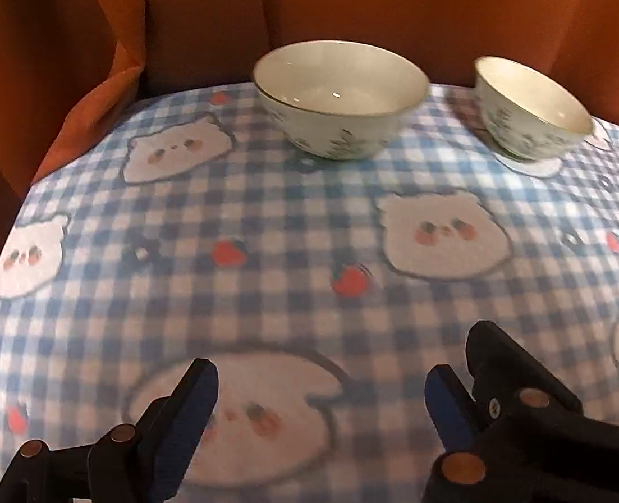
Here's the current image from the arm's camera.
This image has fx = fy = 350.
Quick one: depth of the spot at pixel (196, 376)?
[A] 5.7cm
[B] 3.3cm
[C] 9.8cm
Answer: C
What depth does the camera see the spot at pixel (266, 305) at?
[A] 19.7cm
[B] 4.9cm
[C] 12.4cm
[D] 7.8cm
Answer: A
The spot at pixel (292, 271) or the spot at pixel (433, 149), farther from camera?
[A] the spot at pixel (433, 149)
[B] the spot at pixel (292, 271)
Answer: A
